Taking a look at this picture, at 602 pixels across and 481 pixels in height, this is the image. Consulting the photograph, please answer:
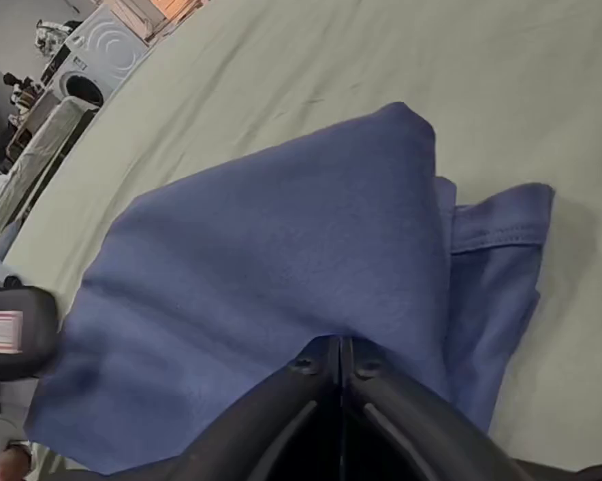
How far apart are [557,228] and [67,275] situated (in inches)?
18.24

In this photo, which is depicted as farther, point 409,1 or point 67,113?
point 67,113

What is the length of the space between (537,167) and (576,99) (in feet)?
0.131

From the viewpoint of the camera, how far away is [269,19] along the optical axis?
450 millimetres

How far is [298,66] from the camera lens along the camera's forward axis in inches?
12.01

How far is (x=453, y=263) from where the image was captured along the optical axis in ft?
0.391

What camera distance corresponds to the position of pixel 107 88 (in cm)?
247.1

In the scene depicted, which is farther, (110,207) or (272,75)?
(110,207)

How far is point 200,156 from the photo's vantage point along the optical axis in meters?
0.326

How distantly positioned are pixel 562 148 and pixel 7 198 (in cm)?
207.1

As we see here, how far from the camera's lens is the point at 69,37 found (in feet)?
7.149

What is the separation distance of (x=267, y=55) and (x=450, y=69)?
23.7cm

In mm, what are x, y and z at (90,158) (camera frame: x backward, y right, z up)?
(-697, -425, 148)

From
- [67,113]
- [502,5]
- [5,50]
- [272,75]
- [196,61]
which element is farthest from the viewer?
[5,50]

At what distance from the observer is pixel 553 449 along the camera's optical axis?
8.5cm

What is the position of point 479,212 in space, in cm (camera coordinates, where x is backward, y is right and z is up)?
(-11.9, 5.9, 0.8)

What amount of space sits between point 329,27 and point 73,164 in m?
0.780

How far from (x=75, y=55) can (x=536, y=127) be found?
2961 mm

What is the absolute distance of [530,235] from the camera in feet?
0.350

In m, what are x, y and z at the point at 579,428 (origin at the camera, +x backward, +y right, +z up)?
(-0.082, 0.075, -0.056)

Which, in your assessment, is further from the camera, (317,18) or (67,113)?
(67,113)

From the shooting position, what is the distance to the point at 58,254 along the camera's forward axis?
478 mm

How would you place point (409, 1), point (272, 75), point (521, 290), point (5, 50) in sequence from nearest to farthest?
point (521, 290) < point (409, 1) < point (272, 75) < point (5, 50)
